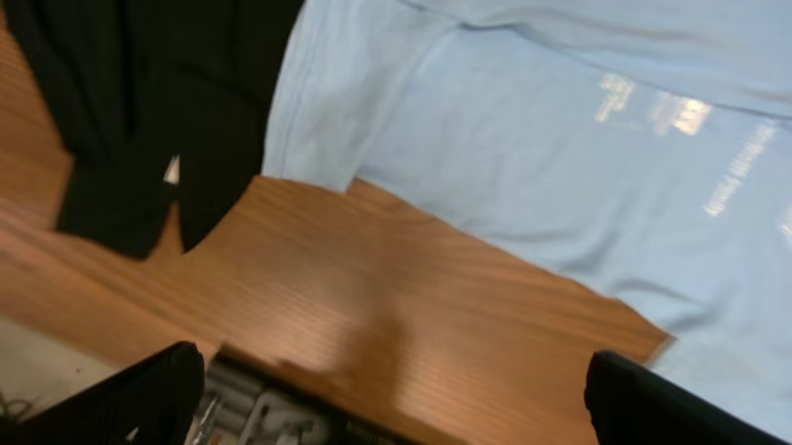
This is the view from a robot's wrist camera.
1. Which side would I find the shirt at <558, 124> on relative to my fingers, left or right? Answer in JSON.
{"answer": "right"}
2. Robot, is the black garment at <147, 100> under 420 mm from your finger tips? Answer in JSON.
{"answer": true}
3. Approach-axis distance from fingertips to the shirt at <558, 124>, please. (in mm) Answer in JSON.
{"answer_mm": 254}
4. Where does the shirt at <558, 124> lie vertically with respect to the gripper's line of approach, according to the wrist camera? (in mm) Answer in JSON. Count down as positive.
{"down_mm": -2}
